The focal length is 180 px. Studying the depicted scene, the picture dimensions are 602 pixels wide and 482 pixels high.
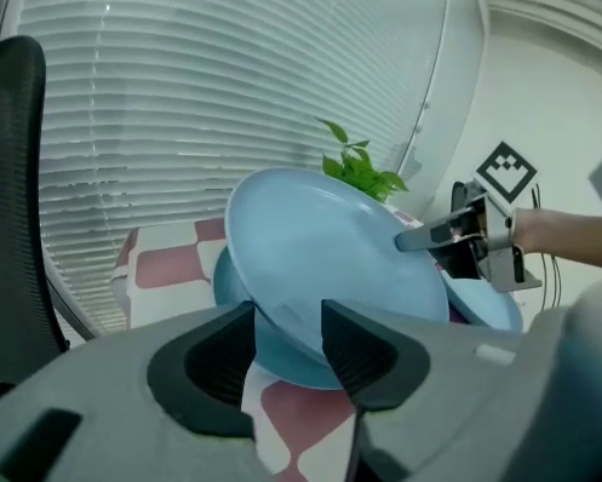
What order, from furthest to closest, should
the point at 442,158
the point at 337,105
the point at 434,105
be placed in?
the point at 442,158 → the point at 434,105 → the point at 337,105

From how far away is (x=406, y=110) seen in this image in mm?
522

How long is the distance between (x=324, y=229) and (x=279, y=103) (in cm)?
26.3

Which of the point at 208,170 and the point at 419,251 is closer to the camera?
the point at 419,251

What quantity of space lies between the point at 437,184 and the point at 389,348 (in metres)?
1.85

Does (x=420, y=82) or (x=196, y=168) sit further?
(x=420, y=82)

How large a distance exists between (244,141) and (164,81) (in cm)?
17.1

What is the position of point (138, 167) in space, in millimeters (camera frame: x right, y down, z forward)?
(-263, -111, 216)

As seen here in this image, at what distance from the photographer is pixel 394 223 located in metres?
0.25

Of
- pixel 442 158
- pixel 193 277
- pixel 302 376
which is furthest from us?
pixel 442 158

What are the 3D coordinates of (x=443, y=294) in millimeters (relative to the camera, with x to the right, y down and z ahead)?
(165, 67, 185)

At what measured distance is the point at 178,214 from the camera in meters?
0.31

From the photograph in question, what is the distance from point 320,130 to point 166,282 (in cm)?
42.6

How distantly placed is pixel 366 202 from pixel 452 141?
1503 millimetres

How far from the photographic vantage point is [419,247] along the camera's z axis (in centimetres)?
21.0

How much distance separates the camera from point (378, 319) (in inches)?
3.55

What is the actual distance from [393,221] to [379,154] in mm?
459

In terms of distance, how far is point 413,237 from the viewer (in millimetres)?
214

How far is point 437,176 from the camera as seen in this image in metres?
1.24

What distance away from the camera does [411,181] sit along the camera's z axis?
2.895 ft

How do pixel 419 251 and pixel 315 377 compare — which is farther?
pixel 419 251

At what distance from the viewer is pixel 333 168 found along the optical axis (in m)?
0.36

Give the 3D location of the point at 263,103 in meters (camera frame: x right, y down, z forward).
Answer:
(-0.066, -0.250, 0.271)
